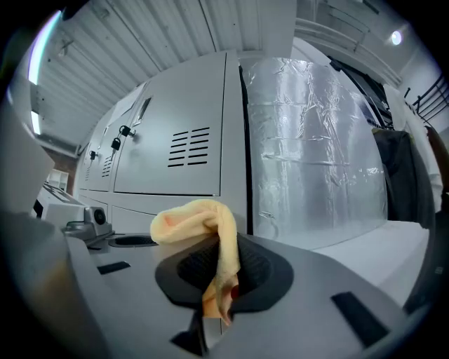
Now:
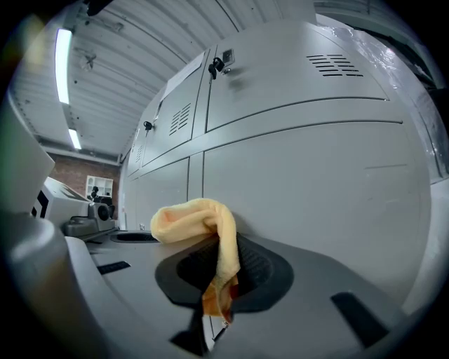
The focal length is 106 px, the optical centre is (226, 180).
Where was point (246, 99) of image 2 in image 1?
[128, 176]
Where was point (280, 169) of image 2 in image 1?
[132, 231]
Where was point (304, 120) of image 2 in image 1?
[142, 208]
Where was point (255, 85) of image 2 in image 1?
[135, 165]
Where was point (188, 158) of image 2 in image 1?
[107, 204]
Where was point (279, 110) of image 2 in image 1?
[136, 195]
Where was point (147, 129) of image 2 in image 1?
[91, 158]
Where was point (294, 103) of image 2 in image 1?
[142, 192]
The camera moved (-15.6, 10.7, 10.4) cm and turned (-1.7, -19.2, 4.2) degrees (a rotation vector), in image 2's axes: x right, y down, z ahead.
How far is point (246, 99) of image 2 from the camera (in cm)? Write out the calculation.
In image 1: (128, 176)
Lens distortion: too large to triangulate
Depth ≈ 12.0 cm
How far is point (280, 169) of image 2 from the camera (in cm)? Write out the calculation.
In image 1: (132, 231)
Lens distortion: too large to triangulate
Depth ≈ 9.1 cm
